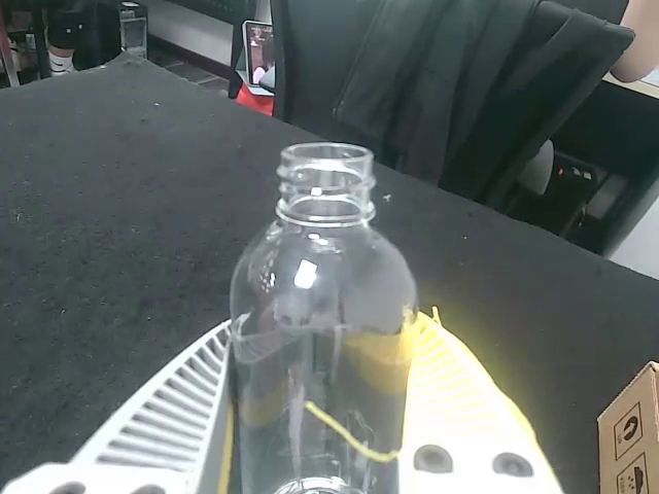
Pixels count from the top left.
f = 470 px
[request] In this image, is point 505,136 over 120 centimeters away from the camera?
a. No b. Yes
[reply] a. No
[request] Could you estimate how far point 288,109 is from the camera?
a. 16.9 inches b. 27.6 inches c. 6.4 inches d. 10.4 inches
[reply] b. 27.6 inches
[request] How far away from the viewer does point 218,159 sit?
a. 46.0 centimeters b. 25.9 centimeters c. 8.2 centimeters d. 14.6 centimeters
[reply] a. 46.0 centimeters
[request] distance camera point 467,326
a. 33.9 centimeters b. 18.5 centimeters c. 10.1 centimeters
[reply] a. 33.9 centimeters
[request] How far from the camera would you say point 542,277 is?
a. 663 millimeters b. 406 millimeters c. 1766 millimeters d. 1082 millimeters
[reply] b. 406 millimeters
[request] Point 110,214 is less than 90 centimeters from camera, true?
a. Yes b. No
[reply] a. Yes
